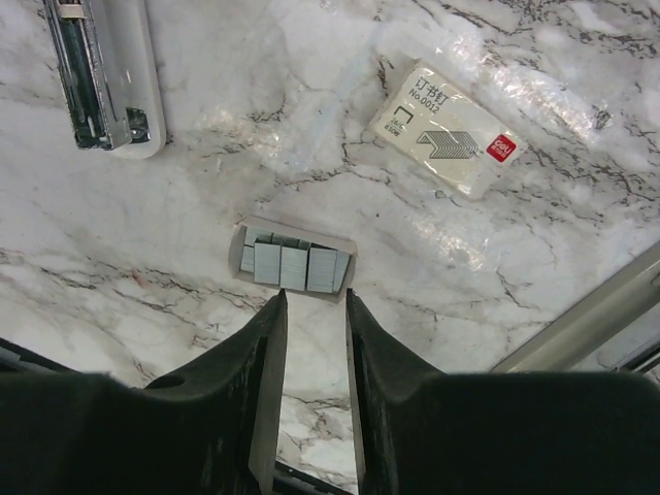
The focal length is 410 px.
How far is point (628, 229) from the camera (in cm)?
18.4
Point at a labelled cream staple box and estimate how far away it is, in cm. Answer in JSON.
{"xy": [429, 119], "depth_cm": 15.3}
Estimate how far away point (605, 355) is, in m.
0.213
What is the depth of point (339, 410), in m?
0.252
